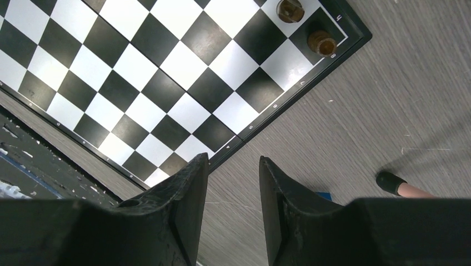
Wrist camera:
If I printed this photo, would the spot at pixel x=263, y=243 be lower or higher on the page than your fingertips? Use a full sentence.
In the photo, the spot at pixel x=263, y=243 appears lower than the fingertips.
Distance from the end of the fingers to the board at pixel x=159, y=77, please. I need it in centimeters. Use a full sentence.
From the end effector fingertips to the board at pixel x=159, y=77 it is 12.0 centimeters.
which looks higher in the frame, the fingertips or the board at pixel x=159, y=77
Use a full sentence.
The board at pixel x=159, y=77 is higher in the frame.
